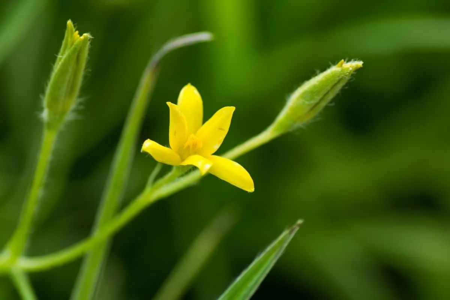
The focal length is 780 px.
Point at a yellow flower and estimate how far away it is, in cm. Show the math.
Position in the image: (198, 140)
Endpoints: (167, 102), (247, 191)
Apparent size = sqrt((247 - 167)^2 + (191 - 102)^2) = 120 px
Actual size ≈ 1.2 cm
Depth = focal length * actual size / apparent size = 780 * 1.2 / 120 = 7.8 cm
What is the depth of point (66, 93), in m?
0.09
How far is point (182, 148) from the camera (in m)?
0.08
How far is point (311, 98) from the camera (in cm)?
8.9
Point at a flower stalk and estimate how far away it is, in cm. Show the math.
Position in the image: (51, 126)
Endpoints: (12, 261), (77, 33)
Apparent size = sqrt((77 - 12)^2 + (261 - 33)^2) = 237 px
Actual size ≈ 2.8 cm
Depth = focal length * actual size / apparent size = 780 * 2.8 / 237 = 9.2 cm
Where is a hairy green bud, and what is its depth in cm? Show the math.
Position in the image: (66, 76)
Endpoints: (51, 126), (78, 31)
Apparent size = sqrt((78 - 51)^2 + (126 - 31)^2) = 99 px
Actual size ≈ 1.1 cm
Depth = focal length * actual size / apparent size = 780 * 1.1 / 99 = 8.7 cm
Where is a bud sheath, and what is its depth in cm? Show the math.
Position in the image: (313, 96)
Endpoints: (272, 132), (356, 60)
Apparent size = sqrt((356 - 272)^2 + (132 - 60)^2) = 111 px
Actual size ≈ 1.3 cm
Depth = focal length * actual size / apparent size = 780 * 1.3 / 111 = 9.1 cm
